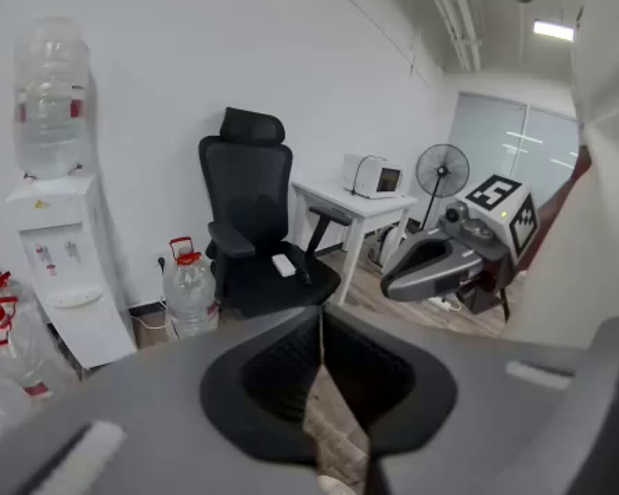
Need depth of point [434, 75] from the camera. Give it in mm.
About 1947 millimetres from the camera.
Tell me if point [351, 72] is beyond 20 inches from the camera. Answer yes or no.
Yes
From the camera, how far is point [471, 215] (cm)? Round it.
Its depth is about 20 centimetres.
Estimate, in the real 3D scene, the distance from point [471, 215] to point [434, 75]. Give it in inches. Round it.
About 126 inches, straight-line.
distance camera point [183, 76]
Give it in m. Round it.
Looks like 0.63 metres.
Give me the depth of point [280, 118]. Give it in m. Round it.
Roughly 1.04 metres from the viewpoint.
